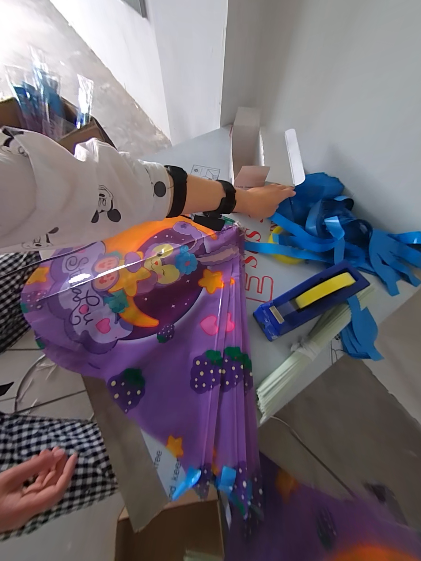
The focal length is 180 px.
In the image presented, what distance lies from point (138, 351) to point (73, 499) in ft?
0.804

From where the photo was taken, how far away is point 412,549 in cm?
31.9

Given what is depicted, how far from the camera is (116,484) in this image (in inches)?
12.48

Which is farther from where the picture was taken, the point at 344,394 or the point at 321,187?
the point at 344,394

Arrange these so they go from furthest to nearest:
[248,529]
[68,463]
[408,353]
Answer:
1. [408,353]
2. [248,529]
3. [68,463]

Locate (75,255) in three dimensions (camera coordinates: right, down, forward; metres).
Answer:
(-0.342, -0.064, 0.449)

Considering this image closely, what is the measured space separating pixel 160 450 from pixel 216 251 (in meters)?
0.412

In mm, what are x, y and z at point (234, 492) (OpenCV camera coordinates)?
(39, 343, 287)

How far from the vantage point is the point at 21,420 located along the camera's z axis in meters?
0.346

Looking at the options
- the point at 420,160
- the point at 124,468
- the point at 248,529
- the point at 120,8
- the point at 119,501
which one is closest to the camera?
the point at 124,468

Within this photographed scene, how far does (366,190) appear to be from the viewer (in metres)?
0.500

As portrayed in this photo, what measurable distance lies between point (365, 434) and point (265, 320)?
2.437 feet

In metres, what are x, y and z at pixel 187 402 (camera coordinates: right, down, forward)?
(-0.044, 0.234, 0.339)

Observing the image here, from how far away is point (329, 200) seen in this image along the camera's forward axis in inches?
18.24

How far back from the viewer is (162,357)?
36.9 centimetres

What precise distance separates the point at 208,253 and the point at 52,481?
0.480m

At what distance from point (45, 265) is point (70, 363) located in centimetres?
25.4

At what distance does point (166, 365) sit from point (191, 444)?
0.457 ft

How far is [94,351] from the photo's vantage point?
0.369 meters

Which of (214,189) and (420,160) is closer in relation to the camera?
(214,189)

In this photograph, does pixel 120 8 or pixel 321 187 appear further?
pixel 120 8

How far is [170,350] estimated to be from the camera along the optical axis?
0.373m

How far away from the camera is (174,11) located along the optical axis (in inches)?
36.97
